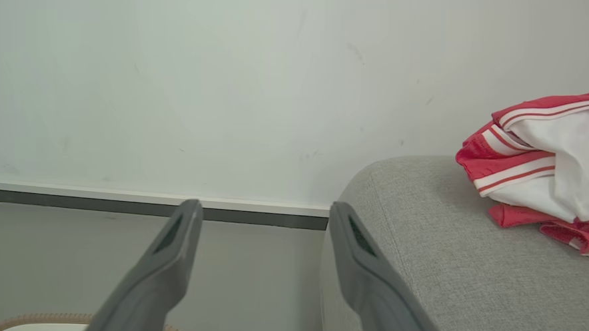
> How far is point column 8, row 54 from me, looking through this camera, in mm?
631 millimetres
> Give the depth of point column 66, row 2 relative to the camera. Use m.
0.59 metres
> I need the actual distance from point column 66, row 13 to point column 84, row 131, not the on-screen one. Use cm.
25 centimetres
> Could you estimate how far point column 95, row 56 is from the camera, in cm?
64 centimetres
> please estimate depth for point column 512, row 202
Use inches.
12 inches
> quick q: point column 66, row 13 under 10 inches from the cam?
no
